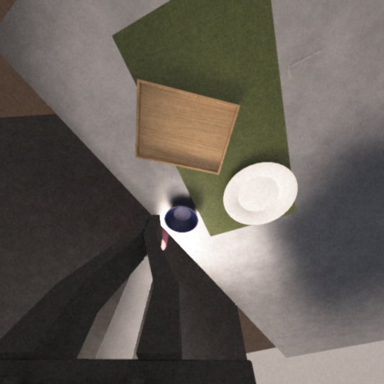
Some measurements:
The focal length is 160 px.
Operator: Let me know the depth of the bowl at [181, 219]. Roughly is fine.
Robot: The depth is 0.49 m.
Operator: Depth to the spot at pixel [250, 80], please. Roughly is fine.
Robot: Depth: 0.31 m.
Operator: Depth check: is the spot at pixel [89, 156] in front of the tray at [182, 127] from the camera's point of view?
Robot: No
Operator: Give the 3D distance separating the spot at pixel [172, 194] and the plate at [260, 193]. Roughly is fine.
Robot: Around 0.25 m, point to point.
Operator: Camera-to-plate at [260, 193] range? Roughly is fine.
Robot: That's 0.43 m.
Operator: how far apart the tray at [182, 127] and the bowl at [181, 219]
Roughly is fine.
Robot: It's about 0.27 m.
